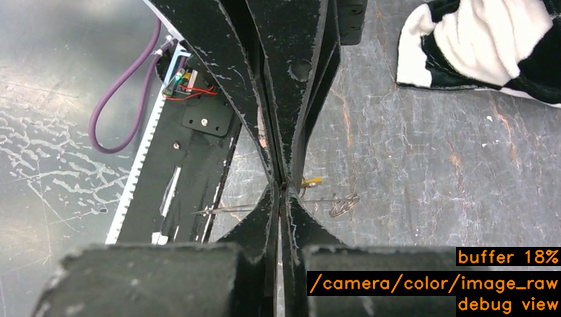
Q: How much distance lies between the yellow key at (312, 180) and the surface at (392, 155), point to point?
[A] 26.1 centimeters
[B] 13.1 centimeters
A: B
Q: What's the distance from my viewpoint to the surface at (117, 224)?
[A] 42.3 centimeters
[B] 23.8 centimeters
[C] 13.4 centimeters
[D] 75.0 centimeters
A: A
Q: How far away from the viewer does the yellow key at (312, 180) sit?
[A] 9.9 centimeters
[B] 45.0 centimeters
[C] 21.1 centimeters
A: B
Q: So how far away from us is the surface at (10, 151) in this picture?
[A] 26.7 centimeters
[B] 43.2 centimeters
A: B
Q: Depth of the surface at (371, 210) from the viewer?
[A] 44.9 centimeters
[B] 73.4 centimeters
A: A
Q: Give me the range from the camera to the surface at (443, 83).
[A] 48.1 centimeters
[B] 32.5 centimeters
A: A
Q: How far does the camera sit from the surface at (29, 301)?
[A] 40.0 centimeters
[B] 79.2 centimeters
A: A
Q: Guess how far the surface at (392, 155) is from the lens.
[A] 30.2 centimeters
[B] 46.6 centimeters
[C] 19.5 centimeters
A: B
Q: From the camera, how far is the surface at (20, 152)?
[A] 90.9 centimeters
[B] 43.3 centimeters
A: B
